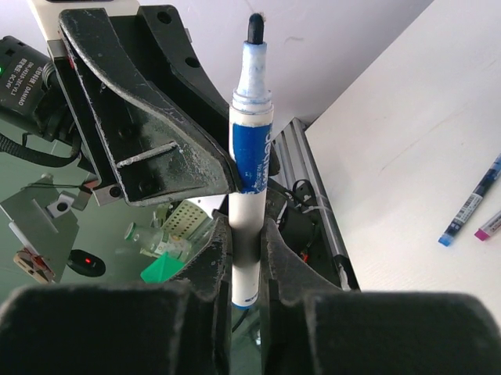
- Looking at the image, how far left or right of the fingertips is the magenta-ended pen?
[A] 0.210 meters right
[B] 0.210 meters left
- A
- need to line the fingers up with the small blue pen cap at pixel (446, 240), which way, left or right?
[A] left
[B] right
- B
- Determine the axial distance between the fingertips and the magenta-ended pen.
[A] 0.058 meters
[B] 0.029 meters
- A
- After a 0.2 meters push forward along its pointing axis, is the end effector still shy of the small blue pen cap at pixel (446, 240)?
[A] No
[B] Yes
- A
